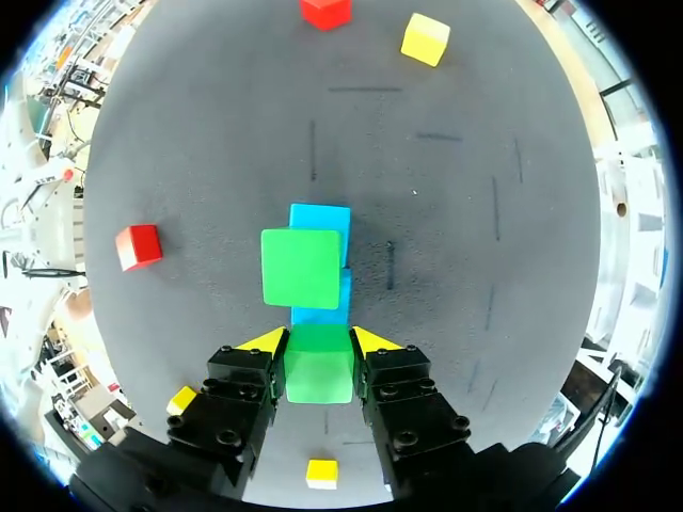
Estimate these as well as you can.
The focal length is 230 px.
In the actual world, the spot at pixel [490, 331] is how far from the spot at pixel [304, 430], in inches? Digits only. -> 7.1
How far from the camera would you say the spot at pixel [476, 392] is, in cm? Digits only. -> 13.7
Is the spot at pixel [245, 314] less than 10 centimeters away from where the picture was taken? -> No
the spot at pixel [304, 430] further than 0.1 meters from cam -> Yes
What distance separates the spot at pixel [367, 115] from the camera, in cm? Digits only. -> 12.7
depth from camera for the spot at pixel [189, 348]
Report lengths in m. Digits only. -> 0.161
